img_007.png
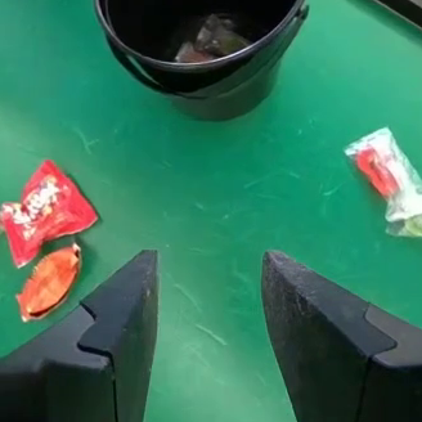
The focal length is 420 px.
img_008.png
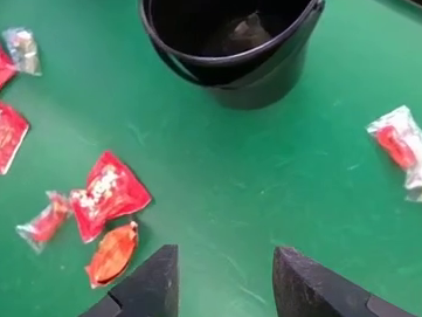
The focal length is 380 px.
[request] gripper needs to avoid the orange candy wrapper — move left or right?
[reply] right
